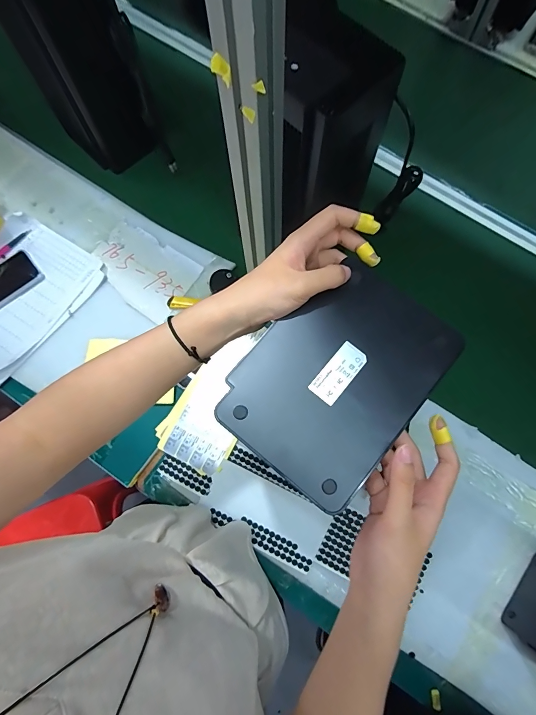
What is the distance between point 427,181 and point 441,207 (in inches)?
2.46

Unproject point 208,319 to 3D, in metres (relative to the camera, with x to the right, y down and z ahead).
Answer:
(-0.050, -0.031, 0.307)

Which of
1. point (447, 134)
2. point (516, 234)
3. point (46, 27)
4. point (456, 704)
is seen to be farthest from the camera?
point (447, 134)

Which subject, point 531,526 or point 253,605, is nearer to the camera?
point 253,605

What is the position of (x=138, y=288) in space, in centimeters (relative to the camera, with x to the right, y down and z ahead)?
(-25.4, -13.1, 72.3)

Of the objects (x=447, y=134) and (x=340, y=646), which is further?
(x=447, y=134)

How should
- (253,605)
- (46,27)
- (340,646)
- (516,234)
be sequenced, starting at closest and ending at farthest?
(340,646) → (253,605) → (516,234) → (46,27)

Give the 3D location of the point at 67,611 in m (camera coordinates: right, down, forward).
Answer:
(-0.124, 0.159, 0.210)

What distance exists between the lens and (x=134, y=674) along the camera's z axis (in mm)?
202

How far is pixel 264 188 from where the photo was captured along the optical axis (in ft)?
1.279

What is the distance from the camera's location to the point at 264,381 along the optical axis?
295mm

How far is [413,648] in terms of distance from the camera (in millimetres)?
516

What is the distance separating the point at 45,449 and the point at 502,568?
26.94 inches

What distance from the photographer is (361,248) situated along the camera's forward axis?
32.8 centimetres

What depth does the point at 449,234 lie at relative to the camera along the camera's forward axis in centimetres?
78.7

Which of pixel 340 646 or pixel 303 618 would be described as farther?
pixel 303 618

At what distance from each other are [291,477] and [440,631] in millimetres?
508

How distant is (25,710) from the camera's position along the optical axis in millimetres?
162

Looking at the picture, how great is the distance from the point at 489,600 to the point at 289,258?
0.637 m

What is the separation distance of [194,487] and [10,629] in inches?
16.52

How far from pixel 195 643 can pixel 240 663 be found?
0.159 feet

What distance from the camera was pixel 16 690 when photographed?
0.167 m

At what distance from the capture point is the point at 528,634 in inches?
18.25
